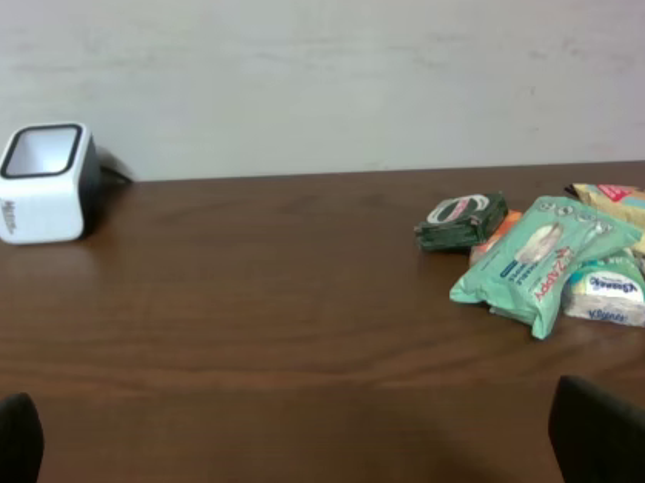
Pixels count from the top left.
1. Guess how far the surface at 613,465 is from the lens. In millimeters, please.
81 millimeters
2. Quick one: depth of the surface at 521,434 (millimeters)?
292 millimeters
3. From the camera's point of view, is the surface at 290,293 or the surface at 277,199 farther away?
the surface at 277,199
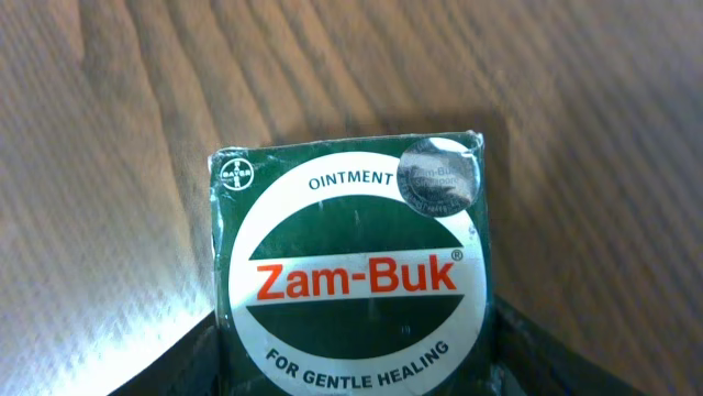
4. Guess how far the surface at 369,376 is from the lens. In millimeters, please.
74 millimeters
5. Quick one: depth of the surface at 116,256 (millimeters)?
105 millimeters
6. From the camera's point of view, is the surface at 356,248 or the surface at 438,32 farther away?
the surface at 438,32
